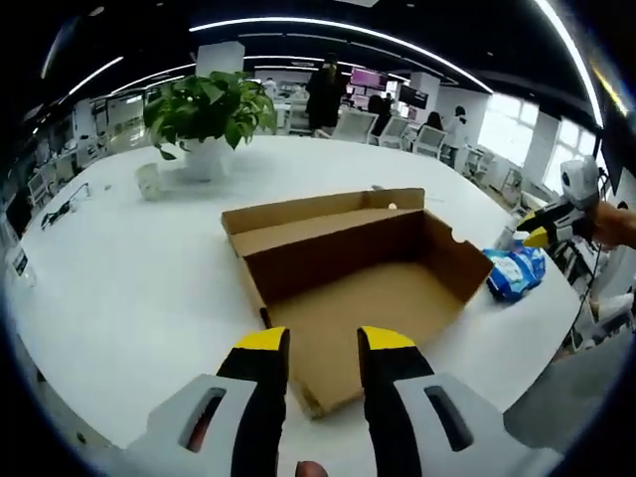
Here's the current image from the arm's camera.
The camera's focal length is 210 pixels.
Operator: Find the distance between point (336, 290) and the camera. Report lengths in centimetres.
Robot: 27.8 cm.
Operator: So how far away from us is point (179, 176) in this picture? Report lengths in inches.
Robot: 20.0 in.
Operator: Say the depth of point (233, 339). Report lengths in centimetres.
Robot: 20.2 cm.
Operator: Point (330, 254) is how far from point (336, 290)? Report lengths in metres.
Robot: 0.053 m.
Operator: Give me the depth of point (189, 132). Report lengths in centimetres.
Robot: 35.6 cm.
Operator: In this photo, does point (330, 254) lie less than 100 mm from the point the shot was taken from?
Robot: No.
